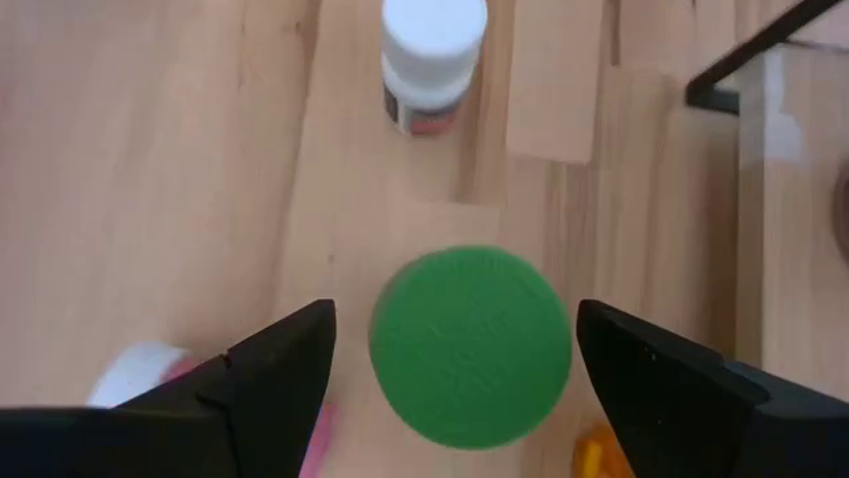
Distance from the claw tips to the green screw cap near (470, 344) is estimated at 1.9 centimetres.
